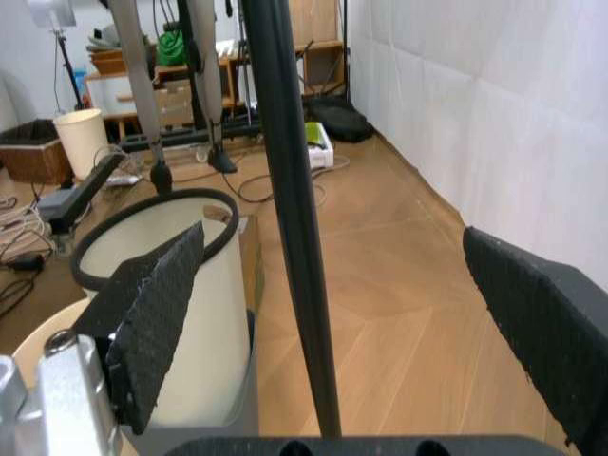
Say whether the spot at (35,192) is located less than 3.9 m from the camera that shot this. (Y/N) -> Y
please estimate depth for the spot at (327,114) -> Around 2.04 m
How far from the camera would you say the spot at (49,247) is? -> Around 1.29 m
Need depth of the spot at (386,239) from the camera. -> Around 1.15 m
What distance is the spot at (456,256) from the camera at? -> Around 1.04 m
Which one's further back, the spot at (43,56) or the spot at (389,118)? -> The spot at (43,56)
